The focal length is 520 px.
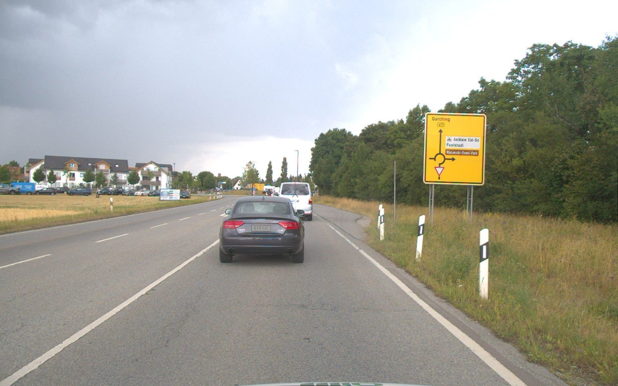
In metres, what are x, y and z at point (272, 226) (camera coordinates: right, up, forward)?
(-0.83, -0.70, 10.35)

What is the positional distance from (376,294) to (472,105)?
54.9 meters

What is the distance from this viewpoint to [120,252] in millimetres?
13005

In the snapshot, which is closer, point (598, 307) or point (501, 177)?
point (598, 307)

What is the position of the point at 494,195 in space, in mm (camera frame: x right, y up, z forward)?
(10981, -349, 31691)

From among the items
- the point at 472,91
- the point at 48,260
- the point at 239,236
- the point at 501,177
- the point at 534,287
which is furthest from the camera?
the point at 472,91

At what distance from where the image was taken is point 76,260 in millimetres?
11373

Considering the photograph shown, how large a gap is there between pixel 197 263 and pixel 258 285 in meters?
2.82

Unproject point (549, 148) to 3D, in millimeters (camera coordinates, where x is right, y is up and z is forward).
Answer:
(12496, 2070, 27543)

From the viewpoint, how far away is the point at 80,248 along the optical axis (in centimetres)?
1369

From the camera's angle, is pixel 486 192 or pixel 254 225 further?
pixel 486 192

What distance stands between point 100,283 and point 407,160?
40321 mm

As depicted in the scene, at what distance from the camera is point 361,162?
6673 cm

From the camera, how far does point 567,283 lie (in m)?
9.16

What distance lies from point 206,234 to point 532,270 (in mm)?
11330

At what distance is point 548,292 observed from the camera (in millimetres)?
8475

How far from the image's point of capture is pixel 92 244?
14.7m

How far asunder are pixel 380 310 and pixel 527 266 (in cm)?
521

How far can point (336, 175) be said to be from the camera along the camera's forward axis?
79.6 m

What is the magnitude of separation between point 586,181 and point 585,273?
14.6 meters

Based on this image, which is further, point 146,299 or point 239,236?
point 239,236

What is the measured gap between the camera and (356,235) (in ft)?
62.3

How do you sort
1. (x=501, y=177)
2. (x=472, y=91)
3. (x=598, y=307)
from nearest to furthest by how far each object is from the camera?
(x=598, y=307)
(x=501, y=177)
(x=472, y=91)
